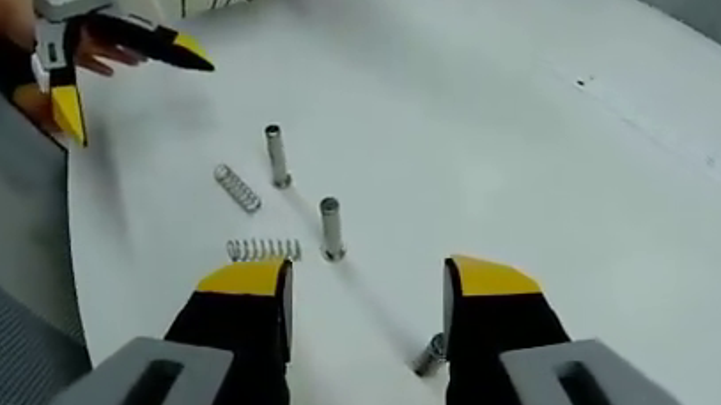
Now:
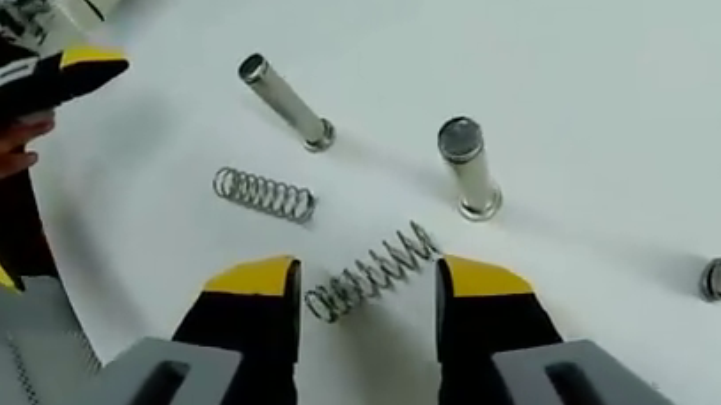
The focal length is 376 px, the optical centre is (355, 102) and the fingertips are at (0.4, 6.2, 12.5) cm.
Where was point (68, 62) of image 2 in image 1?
[179, 42]
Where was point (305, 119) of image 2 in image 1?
[280, 169]
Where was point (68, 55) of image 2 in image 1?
[180, 37]
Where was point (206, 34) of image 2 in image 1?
[253, 78]
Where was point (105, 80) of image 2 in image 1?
[190, 67]
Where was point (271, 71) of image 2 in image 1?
[279, 138]
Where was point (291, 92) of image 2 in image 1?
[281, 153]
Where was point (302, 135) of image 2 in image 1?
[273, 174]
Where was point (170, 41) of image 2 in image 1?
[231, 67]
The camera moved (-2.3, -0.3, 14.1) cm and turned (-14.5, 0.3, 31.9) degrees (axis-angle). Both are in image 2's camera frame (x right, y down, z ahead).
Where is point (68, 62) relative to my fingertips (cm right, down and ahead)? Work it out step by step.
Match in image 1: (179, 42)
Lens distortion: too large to triangulate
Estimated depth ≈ 18.5 cm
Right of the camera ≈ -18.0 cm
Down from the camera ≈ -2.5 cm
Offset = (right, down, depth) - fingertips = (-18.0, -2.5, 18.5) - (0.4, 6.2, 12.5) = (-18.4, -8.7, 6.0) cm
If I closed now, would that point be between the fingertips? no
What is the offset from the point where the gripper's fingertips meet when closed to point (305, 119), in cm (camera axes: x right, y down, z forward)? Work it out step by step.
Match in image 1: (280, 169)
Lens distortion: too large to triangulate
Estimated depth ≈ 16.2 cm
Right of the camera = (x - centre x) * depth / focal length = (305 - 355) * 16.2 / 376 = -2.2 cm
Down from the camera = (y - centre y) * depth / focal length = (119 - 102) * 16.2 / 376 = 0.7 cm
Offset = (right, down, depth) - fingertips = (-2.2, 0.7, 16.2) - (0.4, 6.2, 12.5) = (-2.6, -5.5, 3.7) cm
If I closed now, would that point be between the fingertips? no
